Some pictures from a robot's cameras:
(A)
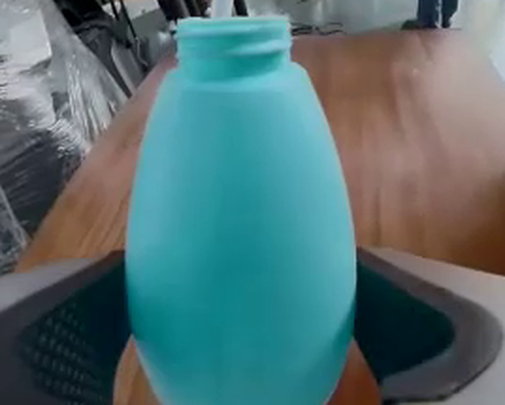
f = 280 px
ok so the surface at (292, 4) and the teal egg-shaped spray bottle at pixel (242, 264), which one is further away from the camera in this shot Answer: surface at (292, 4)
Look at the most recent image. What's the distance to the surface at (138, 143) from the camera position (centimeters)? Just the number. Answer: 39
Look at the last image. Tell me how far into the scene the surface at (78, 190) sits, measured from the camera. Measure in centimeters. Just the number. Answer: 36
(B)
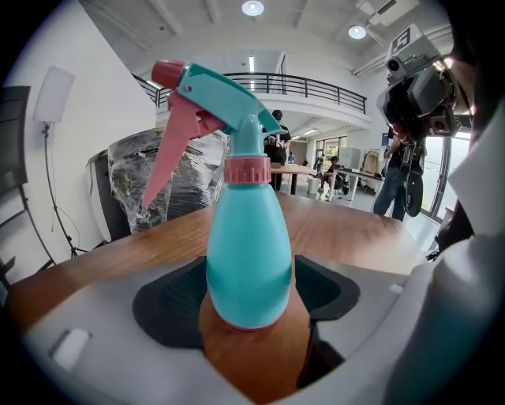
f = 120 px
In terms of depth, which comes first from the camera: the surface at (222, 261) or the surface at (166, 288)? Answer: surface at (166, 288)
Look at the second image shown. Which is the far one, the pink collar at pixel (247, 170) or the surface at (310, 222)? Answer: surface at (310, 222)
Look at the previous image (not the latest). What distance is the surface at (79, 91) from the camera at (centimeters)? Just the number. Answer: 53
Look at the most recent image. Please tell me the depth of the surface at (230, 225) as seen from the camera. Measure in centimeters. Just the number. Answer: 6
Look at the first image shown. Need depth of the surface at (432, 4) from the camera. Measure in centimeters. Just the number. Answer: 117
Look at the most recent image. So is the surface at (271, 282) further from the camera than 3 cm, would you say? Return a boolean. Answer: true
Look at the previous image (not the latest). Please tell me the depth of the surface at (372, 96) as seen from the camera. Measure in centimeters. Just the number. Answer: 33
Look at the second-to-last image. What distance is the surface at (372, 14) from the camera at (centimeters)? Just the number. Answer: 174
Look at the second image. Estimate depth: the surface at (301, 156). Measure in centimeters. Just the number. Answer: 479
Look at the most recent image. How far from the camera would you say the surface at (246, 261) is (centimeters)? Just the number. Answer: 6
